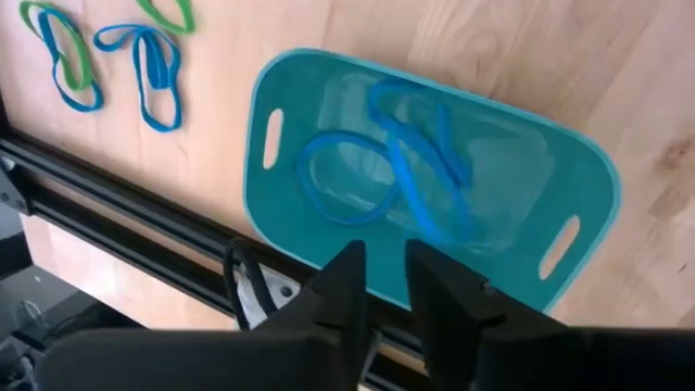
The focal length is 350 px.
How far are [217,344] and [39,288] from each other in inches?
130.93

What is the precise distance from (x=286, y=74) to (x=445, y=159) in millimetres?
95

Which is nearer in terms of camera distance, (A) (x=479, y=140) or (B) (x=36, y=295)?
(A) (x=479, y=140)

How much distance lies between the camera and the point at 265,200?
0.622 feet

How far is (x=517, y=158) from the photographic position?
0.180 m

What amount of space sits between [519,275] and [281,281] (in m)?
0.149

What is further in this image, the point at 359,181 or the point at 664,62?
the point at 359,181

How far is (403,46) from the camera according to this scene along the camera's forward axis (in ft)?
0.593

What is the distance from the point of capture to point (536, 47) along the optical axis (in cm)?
16.1

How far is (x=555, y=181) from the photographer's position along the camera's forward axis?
172 mm

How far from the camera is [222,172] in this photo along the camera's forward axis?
26.0 cm

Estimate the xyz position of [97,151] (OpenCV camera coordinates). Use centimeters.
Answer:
(-22.0, -4.1, 30.2)

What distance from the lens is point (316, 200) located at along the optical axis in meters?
0.220

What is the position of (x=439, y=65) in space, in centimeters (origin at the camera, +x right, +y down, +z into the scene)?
(4.5, -6.8, 17.9)

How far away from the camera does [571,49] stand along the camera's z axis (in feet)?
0.513

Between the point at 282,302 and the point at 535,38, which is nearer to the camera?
the point at 535,38

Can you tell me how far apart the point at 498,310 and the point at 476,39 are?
14.7cm
